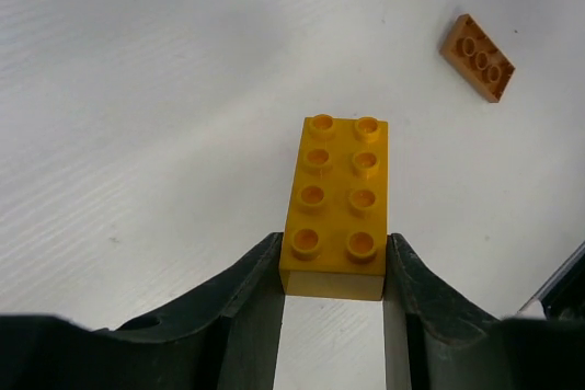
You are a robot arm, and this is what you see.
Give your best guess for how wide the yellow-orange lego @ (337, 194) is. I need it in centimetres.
~3.1 centimeters
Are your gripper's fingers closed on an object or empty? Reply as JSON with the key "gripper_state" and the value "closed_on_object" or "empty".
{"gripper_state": "closed_on_object"}
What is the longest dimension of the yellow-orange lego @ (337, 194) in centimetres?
~6.4 centimeters
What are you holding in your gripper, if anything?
You are holding a yellow-orange toy building brick between your two black fingers.
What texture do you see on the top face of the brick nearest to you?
It has raised round studs arranged in two rows.
